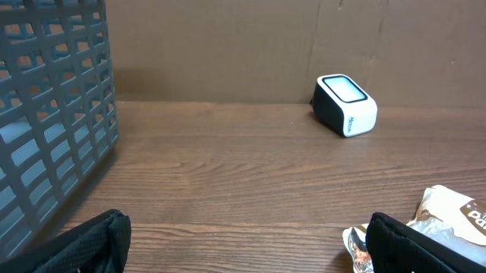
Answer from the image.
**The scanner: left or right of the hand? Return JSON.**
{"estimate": "right"}

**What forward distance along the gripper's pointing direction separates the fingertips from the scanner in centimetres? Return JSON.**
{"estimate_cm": 37.3}

